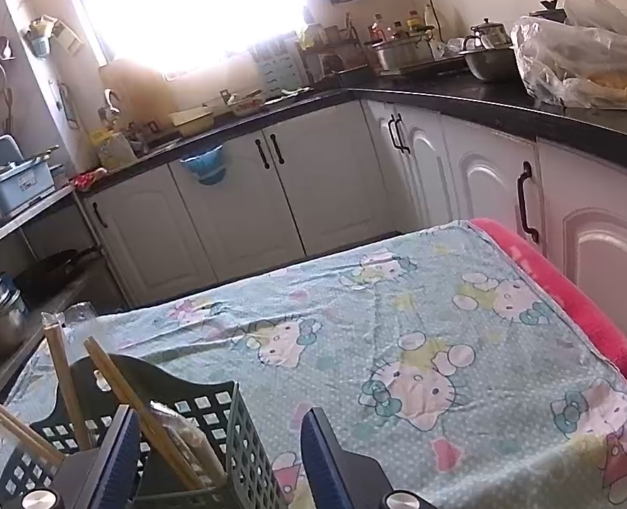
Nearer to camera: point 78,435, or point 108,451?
point 108,451
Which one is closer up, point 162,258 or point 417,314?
point 417,314
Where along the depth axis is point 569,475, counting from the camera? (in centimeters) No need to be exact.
around 23 cm
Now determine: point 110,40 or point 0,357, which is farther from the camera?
point 110,40
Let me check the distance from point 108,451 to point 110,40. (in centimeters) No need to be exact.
around 254 cm
